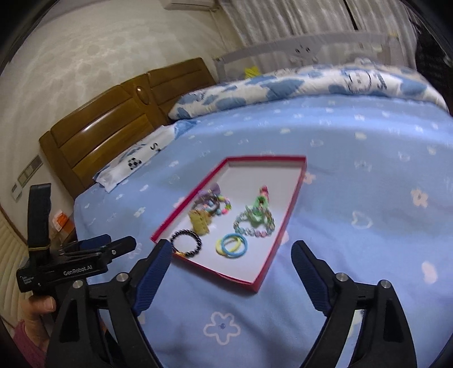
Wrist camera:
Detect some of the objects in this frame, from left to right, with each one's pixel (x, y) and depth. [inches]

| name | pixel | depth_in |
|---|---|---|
| wooden headboard | [96, 163] | 36.3 |
| white and blue pillow | [131, 160] | 31.8 |
| black bead bracelet | [191, 233] | 11.9 |
| colorful bead bracelet | [210, 202] | 13.7 |
| purple scrunchie | [215, 188] | 14.6 |
| red and white box | [239, 179] | 15.8 |
| colorful bead bracelet | [269, 224] | 10.1 |

